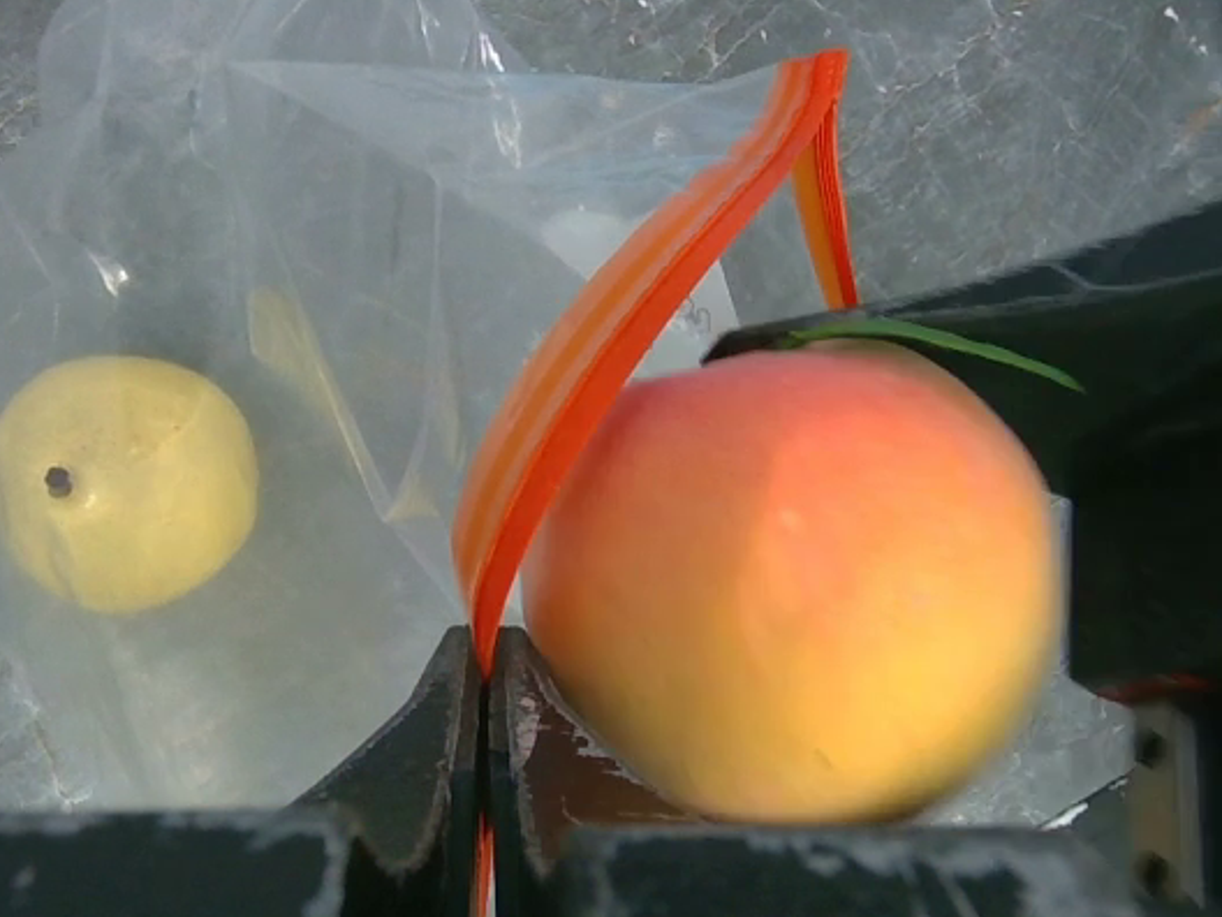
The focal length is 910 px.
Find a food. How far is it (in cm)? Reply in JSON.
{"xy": [792, 577], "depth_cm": 11.8}
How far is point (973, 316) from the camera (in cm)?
13.6
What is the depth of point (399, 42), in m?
0.332
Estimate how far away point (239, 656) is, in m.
0.329
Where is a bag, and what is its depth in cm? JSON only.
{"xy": [292, 188], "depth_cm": 32.5}
